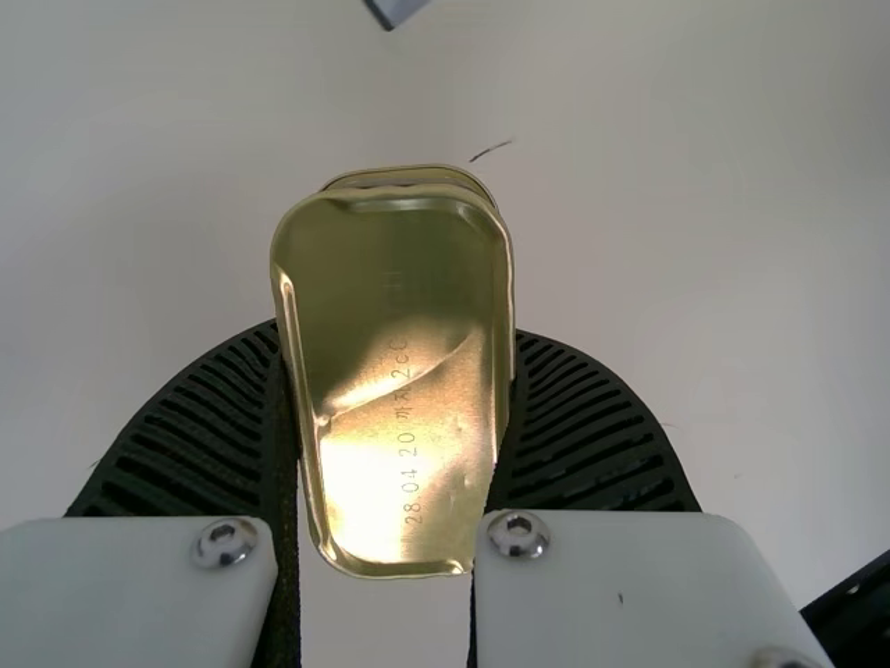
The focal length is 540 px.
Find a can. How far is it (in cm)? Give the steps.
Pixel: (392, 377)
Endpoints: (291, 377), (515, 367)
Size in pixels = sqrt((515 - 291)^2 + (377 - 367)^2) = 224 px
Real size: about 4.6 cm
Distance from the camera = focal length * real size / size in pixels = 540 * 4.6 / 224 = 11.1 cm
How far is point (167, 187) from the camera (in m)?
0.25
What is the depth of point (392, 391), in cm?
11.4
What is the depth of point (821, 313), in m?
0.26
